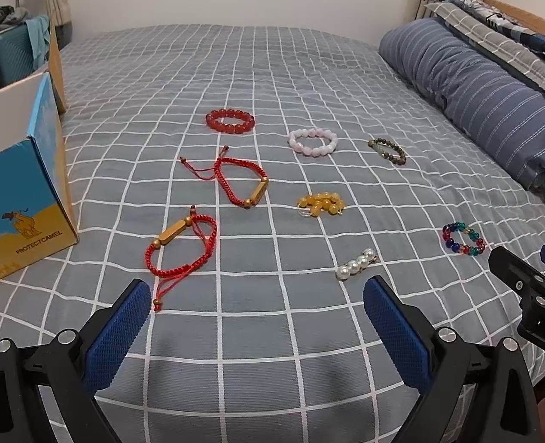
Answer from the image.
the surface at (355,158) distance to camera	34.7 cm
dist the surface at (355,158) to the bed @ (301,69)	49.2 cm
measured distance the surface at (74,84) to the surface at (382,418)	89.6 cm
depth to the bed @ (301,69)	68.4 cm
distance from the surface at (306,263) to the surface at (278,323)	6.2 cm
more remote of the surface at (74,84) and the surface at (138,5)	the surface at (138,5)
